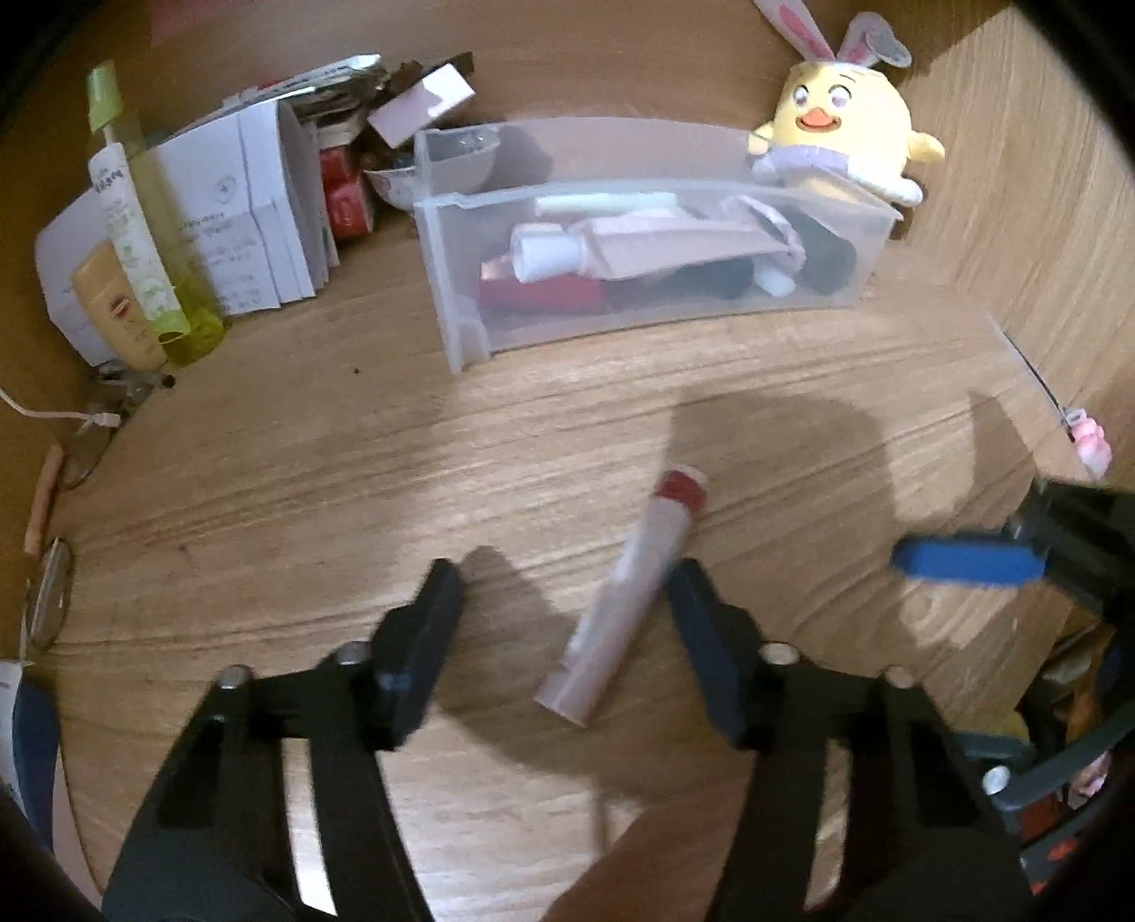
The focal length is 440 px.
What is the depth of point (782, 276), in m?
0.19
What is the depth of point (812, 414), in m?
0.17
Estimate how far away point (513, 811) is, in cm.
8.6
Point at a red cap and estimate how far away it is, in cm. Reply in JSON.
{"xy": [681, 489], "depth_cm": 13.4}
